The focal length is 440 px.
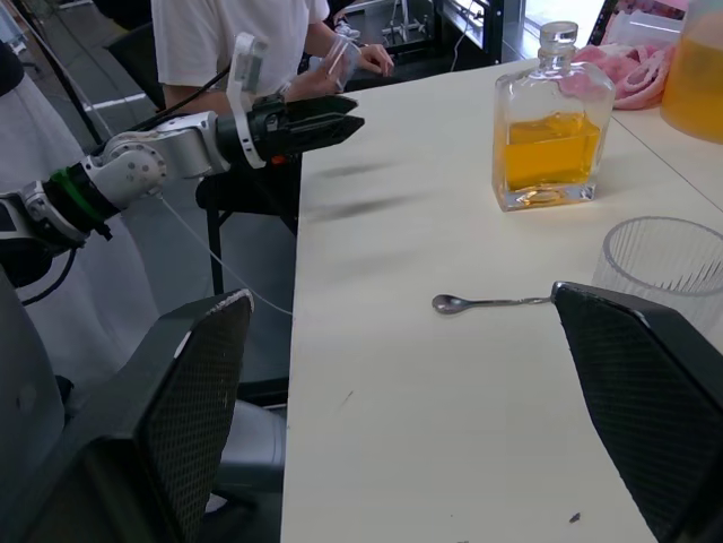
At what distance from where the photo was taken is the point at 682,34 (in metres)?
0.487

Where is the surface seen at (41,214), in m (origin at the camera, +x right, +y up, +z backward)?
(-0.289, 0.045, -0.396)

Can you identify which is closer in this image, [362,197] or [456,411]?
[456,411]

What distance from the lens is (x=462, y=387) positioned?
0.307 metres

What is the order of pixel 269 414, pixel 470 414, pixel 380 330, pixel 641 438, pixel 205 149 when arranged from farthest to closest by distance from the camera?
pixel 269 414 → pixel 205 149 → pixel 380 330 → pixel 470 414 → pixel 641 438

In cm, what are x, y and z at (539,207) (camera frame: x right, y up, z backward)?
(17.7, 5.7, -44.1)

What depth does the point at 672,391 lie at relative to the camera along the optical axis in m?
0.065

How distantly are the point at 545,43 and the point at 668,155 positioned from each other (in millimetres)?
216

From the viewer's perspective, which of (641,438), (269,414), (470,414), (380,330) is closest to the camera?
(641,438)

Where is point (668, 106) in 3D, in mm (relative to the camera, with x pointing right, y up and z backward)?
(361, 185, -517)

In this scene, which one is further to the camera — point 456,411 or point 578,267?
point 578,267

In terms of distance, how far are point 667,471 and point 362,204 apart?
0.430 metres

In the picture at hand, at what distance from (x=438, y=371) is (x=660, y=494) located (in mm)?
254

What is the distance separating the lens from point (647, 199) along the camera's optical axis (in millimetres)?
426

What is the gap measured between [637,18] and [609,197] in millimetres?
357

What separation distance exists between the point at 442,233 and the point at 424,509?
25.1 cm

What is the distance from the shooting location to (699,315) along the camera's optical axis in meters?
0.234

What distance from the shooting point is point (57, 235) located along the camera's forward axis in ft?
1.341

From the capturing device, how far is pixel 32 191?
395 mm

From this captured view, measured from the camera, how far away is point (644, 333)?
0.233 feet

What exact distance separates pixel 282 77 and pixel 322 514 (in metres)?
0.881

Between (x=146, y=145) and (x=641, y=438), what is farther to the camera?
(x=146, y=145)

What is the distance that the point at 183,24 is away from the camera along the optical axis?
80.7 centimetres
